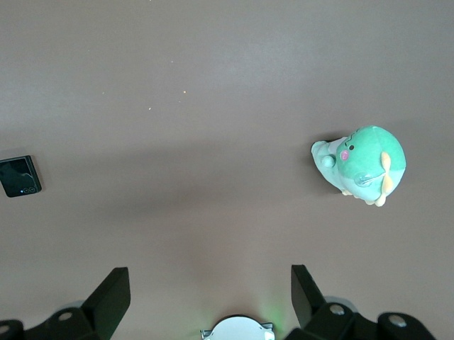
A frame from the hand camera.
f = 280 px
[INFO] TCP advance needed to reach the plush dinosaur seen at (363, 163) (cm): 26.9
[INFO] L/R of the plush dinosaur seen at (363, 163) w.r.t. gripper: right
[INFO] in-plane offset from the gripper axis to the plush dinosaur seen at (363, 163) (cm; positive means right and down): 22.5, -4.1
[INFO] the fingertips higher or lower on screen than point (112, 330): higher
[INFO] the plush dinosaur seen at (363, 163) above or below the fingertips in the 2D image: above
